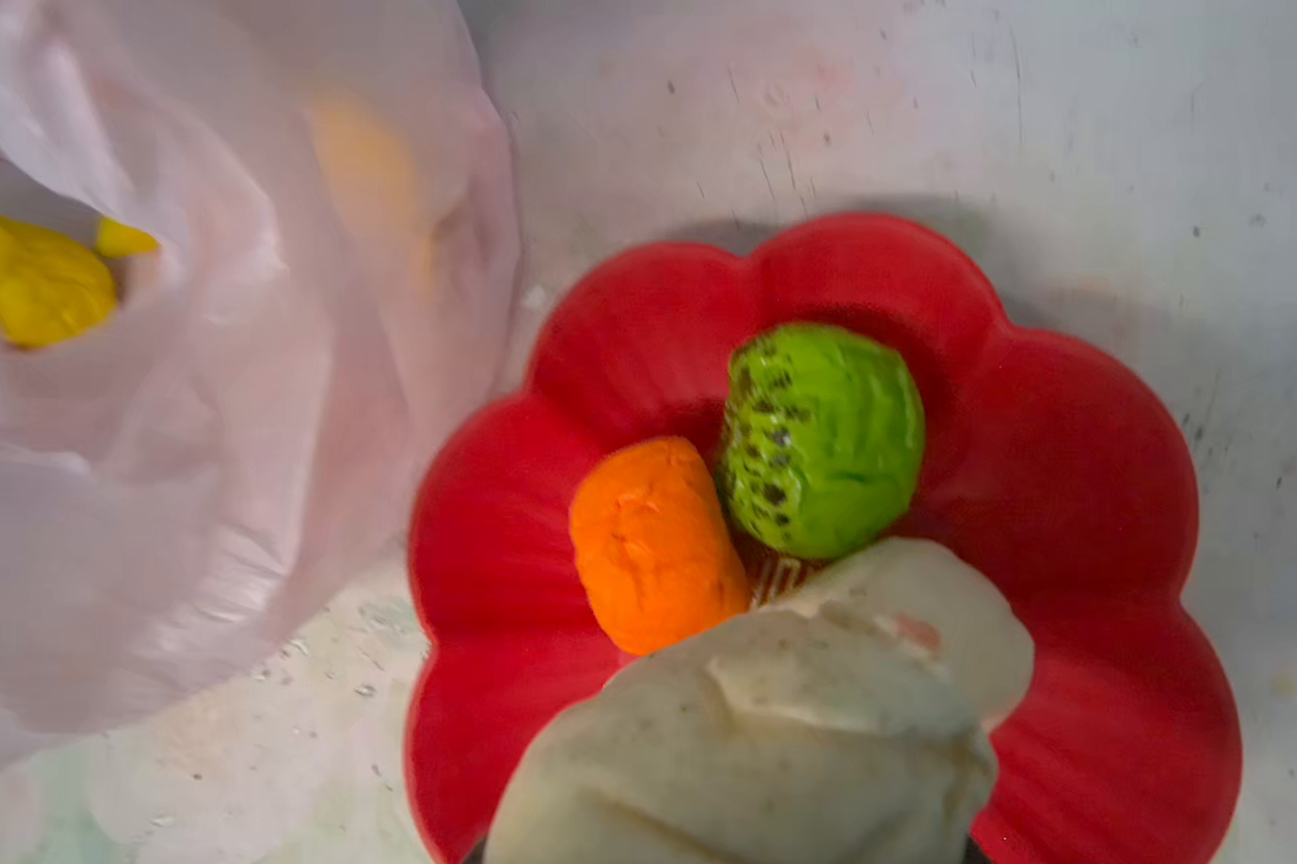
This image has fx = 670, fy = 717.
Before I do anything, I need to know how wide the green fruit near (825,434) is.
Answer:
My estimate is 60mm.
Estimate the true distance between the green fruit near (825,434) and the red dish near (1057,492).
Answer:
It comes to 84mm.
